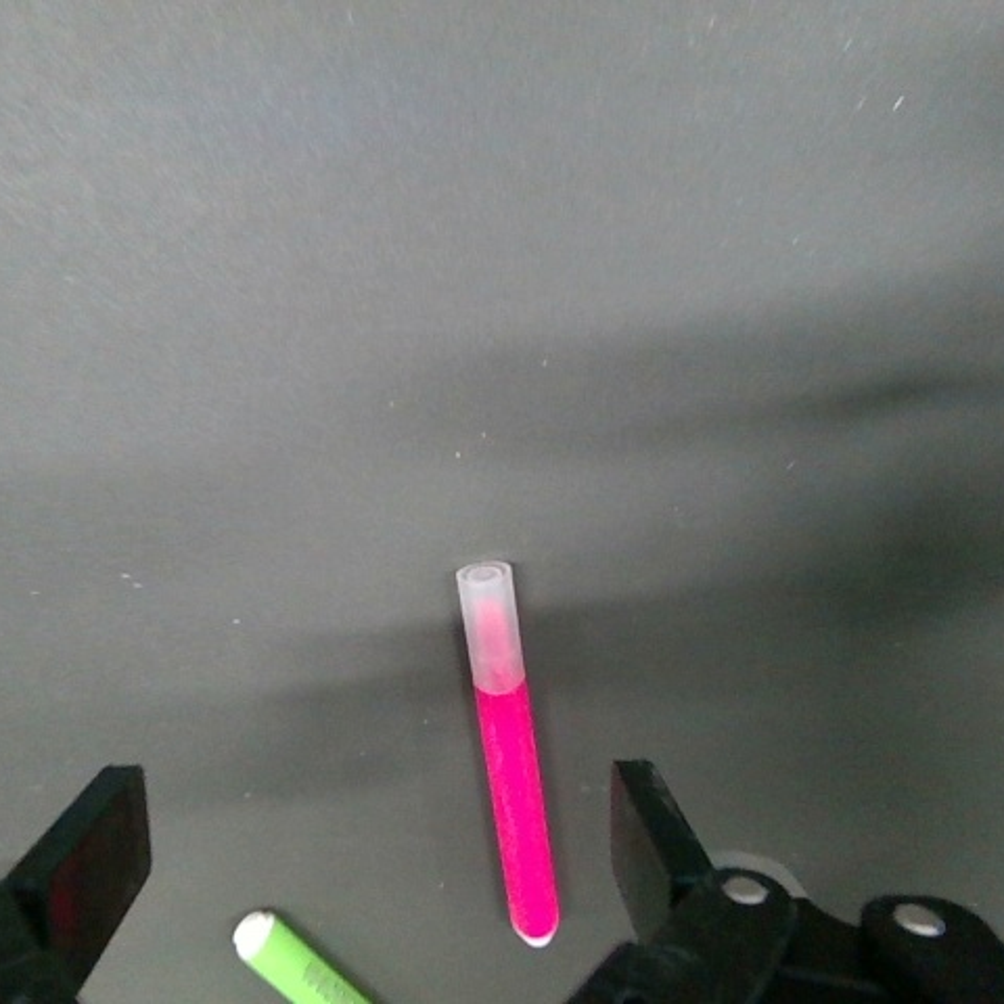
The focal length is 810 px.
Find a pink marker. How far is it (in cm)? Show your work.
Position in the image: (511, 781)
Edge pixels: (484, 758), (538, 750)
Size in the image = sqrt((538 - 484)^2 + (758 - 750)^2) = 55 px
Actual size: about 1.7 cm
Distance from the camera = focal length * actual size / size in the image = 810 * 1.7 / 55 = 25.0 cm
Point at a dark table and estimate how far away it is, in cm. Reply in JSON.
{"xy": [385, 314], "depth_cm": 20.8}
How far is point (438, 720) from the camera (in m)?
0.25
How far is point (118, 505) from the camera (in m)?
0.23
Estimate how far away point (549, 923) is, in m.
0.27
